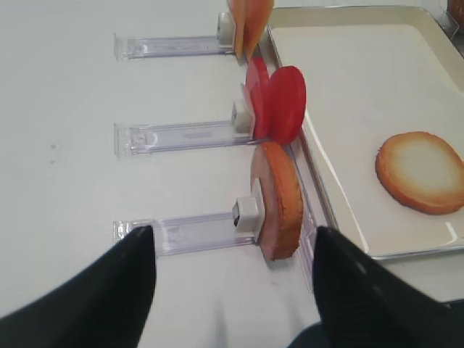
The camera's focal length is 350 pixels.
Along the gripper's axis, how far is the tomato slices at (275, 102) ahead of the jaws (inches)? 9.6 in.
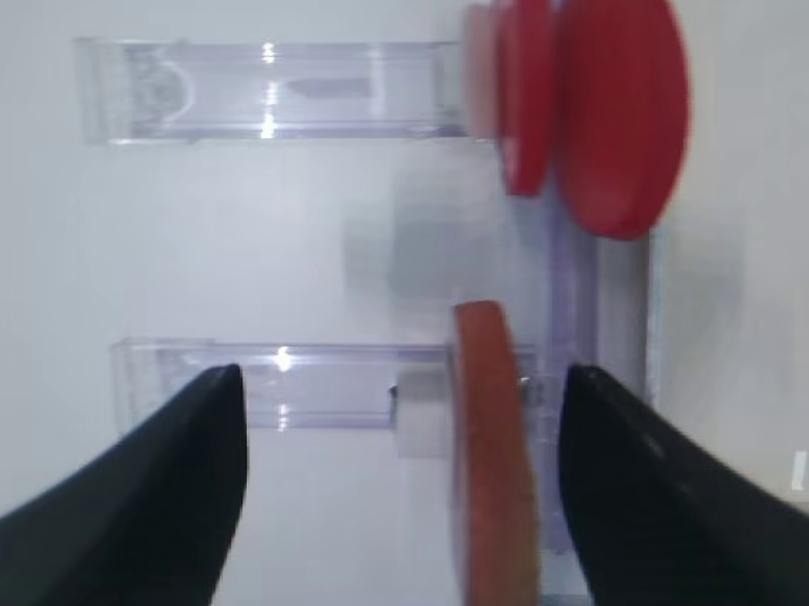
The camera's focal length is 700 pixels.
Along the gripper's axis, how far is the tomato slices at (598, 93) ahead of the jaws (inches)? 3.5 in.
